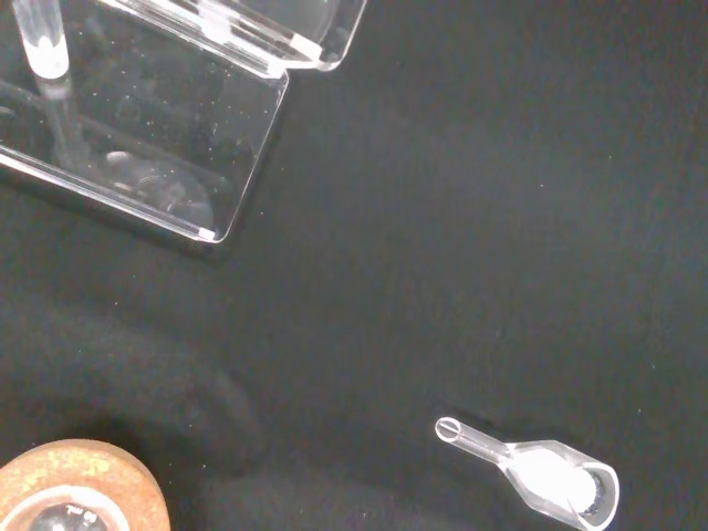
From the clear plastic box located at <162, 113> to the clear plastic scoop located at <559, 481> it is 264 millimeters.
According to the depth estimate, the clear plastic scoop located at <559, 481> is 341 millimeters from the camera.
